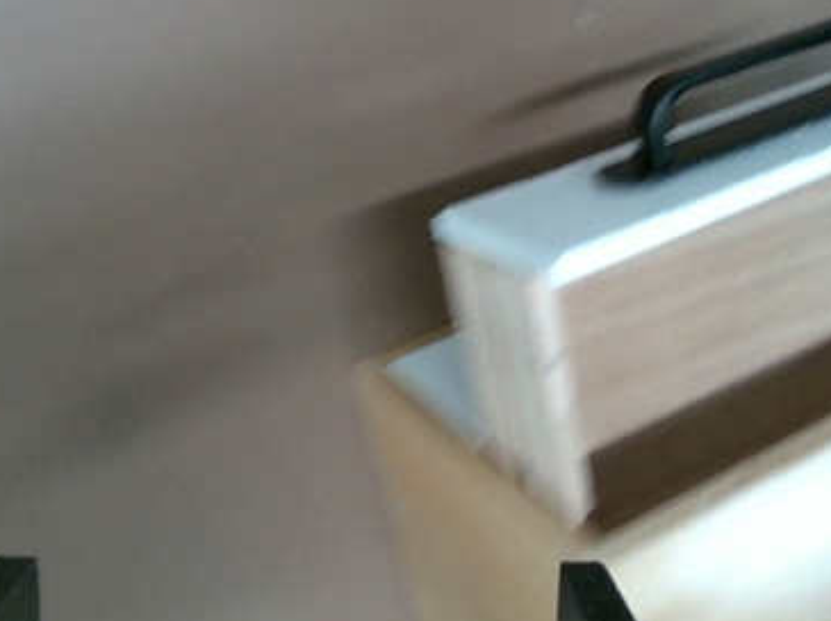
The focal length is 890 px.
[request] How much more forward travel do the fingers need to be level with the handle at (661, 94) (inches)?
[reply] That'd be 7.6 in.
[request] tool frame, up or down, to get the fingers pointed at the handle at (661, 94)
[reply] Move the gripper up.
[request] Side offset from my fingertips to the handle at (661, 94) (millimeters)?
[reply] Estimate: 130 mm right.
